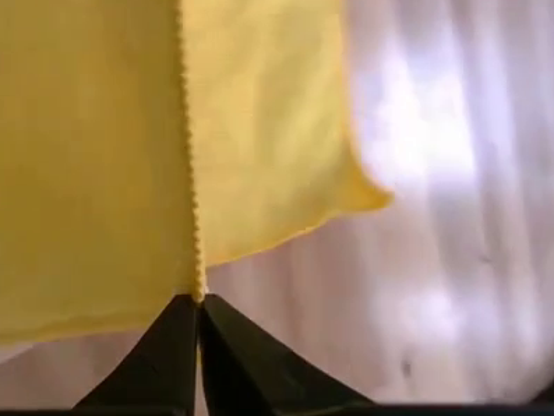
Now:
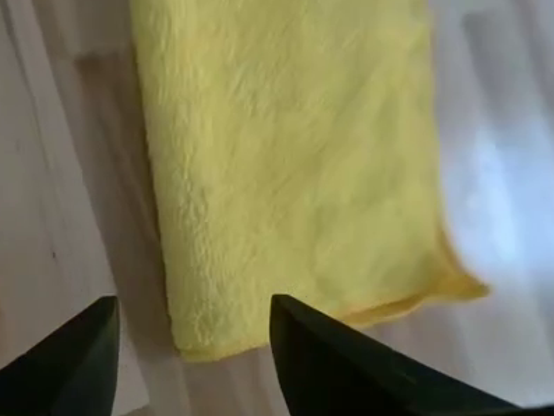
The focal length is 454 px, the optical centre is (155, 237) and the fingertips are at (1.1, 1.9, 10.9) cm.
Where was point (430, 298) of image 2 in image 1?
[334, 212]
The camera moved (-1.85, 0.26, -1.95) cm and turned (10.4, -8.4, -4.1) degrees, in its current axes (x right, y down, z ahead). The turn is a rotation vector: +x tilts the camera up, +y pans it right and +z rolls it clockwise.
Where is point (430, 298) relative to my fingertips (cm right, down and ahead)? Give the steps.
Same point in image 1: (334, 212)
Lens distortion: small, but the point shifts too little to triangulate reliably
Estimated depth ≈ 23.0 cm
Right of the camera ≈ 14.1 cm
Down from the camera ≈ 3.1 cm
Offset = (right, down, depth) − fingertips = (14.1, 3.1, 23.0) − (1.1, 1.9, 10.9) = (13.0, 1.2, 12.1) cm
If I closed now, would that point be between the fingertips? no
